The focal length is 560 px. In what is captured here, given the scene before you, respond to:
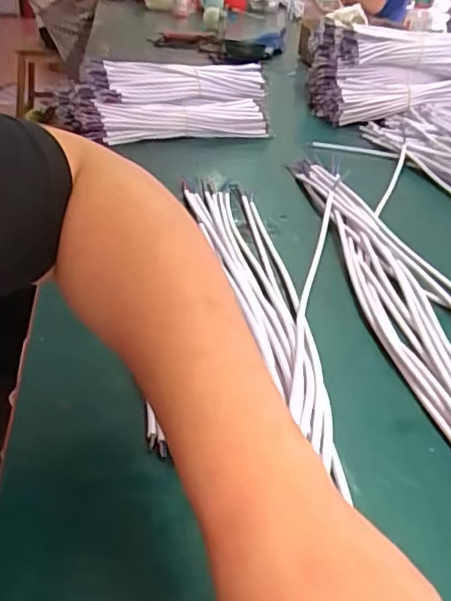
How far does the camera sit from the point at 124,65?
3.045 ft

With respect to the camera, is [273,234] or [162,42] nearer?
[273,234]

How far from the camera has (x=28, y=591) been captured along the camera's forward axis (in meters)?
0.299

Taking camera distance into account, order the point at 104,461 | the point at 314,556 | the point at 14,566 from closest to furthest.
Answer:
the point at 314,556, the point at 14,566, the point at 104,461

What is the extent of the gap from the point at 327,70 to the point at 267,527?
1040 millimetres

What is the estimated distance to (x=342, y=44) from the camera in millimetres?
1054

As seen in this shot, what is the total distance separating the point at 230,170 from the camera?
2.819 feet

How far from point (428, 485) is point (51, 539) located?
0.234 m

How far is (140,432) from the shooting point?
0.384m

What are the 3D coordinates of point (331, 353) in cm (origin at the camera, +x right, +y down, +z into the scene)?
(9.0, 4.4, 47.9)

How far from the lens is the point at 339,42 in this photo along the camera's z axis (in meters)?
1.065

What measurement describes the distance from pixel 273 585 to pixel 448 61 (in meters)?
1.103

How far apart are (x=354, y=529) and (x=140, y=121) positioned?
80.7 cm

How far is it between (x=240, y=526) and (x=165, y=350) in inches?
3.31

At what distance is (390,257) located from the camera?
1.991 feet

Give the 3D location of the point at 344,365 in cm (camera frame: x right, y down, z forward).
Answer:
(9.8, 5.3, 46.5)

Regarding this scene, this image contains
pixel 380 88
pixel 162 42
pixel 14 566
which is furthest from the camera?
pixel 162 42

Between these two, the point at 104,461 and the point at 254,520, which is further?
the point at 104,461

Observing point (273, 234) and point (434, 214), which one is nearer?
point (273, 234)

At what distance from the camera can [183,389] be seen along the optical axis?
0.250 meters

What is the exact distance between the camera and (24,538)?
323mm

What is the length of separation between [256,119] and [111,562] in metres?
0.787

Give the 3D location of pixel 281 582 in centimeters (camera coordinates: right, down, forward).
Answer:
(2.0, 10.0, 20.5)
